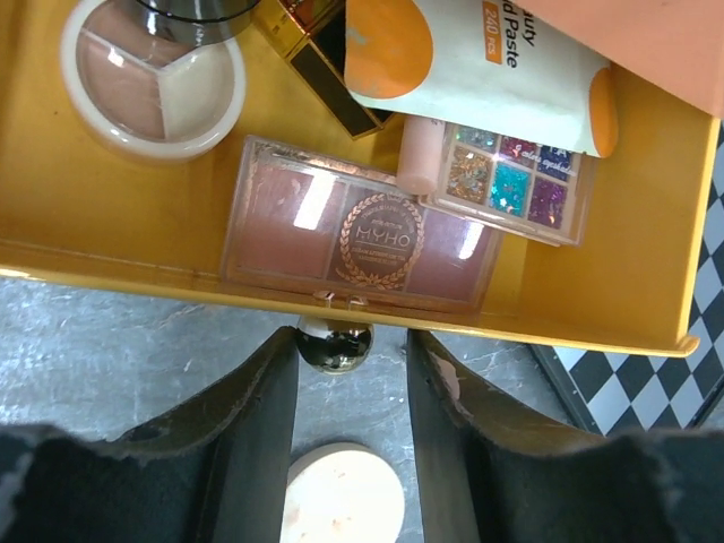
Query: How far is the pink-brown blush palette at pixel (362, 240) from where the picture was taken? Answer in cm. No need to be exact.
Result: 17 cm.
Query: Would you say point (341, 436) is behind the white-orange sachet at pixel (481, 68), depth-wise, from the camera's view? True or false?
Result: True.
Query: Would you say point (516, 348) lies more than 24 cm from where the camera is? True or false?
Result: True.
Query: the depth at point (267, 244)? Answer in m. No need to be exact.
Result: 0.16 m.
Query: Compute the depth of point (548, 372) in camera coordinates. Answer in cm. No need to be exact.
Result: 35 cm.
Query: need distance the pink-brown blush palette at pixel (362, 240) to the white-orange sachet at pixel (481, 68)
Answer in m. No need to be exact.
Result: 0.07 m.
